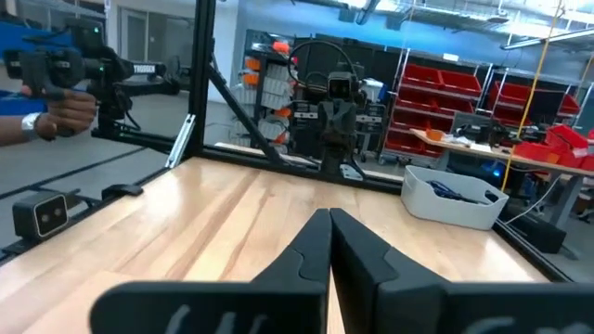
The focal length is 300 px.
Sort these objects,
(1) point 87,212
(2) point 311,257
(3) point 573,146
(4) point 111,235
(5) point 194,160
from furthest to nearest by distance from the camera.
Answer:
(3) point 573,146 > (5) point 194,160 > (1) point 87,212 > (4) point 111,235 > (2) point 311,257

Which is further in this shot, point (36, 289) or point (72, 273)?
point (72, 273)

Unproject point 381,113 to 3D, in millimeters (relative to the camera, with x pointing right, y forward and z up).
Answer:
(166, 591, 107)

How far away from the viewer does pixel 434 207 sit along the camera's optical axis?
61.2 centimetres

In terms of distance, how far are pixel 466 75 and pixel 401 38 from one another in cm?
112.9

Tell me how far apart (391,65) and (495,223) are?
3573mm

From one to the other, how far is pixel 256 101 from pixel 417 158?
2373 mm

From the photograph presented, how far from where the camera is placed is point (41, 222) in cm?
35.1

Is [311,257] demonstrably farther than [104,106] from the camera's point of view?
No

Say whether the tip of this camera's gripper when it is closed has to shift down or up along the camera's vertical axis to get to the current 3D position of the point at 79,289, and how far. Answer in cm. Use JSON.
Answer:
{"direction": "down", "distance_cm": 10.5}

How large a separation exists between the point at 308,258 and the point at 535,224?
308.1 centimetres

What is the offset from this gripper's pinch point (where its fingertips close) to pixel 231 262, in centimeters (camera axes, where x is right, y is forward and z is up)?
(-9.6, 27.5, -10.3)

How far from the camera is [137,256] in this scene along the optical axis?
0.363 meters

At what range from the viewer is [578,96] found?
13.457 ft

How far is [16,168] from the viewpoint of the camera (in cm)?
228.4

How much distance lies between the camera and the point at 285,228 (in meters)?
0.490

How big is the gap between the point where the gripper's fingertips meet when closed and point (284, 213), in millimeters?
438

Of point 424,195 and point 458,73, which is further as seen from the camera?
point 458,73

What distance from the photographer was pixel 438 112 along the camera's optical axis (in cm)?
380.7

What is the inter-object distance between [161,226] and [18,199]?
2160 millimetres

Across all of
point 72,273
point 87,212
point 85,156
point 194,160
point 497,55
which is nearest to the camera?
point 72,273

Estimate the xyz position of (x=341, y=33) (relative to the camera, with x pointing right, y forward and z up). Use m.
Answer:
(0.645, 4.475, 2.008)

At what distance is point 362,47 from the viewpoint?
3.805 meters

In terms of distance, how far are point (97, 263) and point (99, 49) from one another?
56.5 cm

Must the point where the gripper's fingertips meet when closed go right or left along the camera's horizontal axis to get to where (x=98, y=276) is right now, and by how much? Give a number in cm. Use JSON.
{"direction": "left", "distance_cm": 22.6}

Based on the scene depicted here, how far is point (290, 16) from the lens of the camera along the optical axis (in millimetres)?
4498

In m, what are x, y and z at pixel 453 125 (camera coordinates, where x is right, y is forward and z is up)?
(1.411, 2.708, 0.382)
